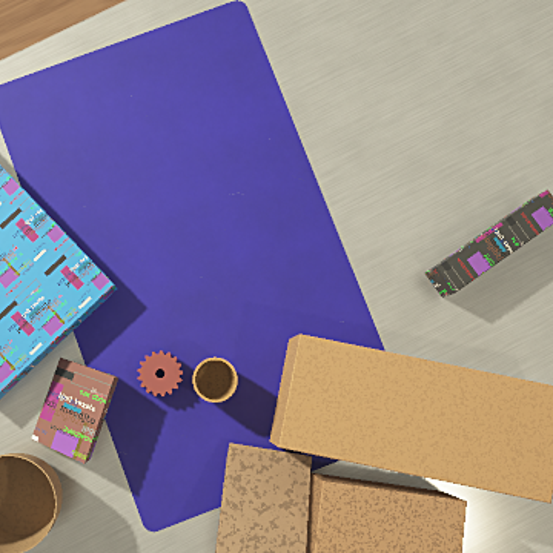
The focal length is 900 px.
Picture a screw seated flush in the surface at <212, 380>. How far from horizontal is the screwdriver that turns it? roughly 90 degrees
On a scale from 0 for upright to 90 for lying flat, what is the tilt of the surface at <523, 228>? roughly 90 degrees
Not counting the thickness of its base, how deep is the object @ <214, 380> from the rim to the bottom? roughly 44 mm
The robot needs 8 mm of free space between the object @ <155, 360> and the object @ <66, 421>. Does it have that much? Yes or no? yes
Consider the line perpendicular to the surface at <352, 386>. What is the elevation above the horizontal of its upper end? roughly 90 degrees
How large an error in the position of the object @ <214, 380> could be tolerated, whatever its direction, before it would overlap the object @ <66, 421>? roughly 66 mm
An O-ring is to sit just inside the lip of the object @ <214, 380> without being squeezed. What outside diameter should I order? roughly 33 mm
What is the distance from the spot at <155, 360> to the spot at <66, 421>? roughly 92 mm
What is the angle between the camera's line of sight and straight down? roughly 9 degrees
